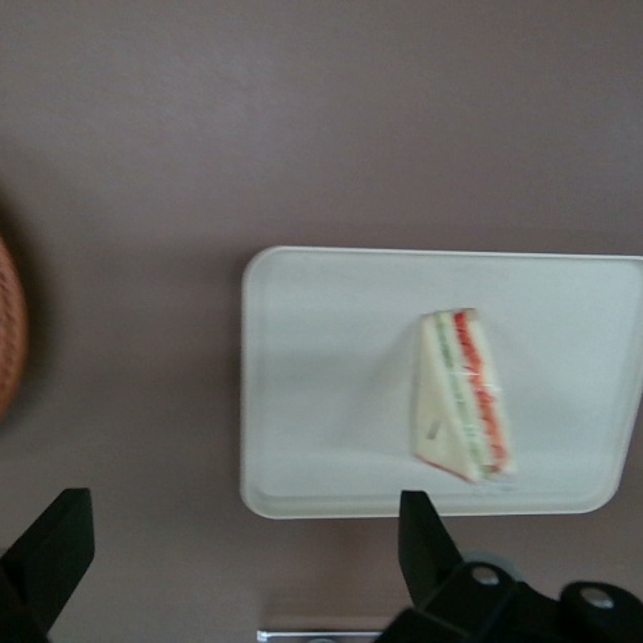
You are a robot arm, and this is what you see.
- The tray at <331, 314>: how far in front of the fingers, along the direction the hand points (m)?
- 0.301 m.
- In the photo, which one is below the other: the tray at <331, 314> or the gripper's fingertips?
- The gripper's fingertips.
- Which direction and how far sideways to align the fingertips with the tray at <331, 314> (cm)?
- 5.1 cm to the right.
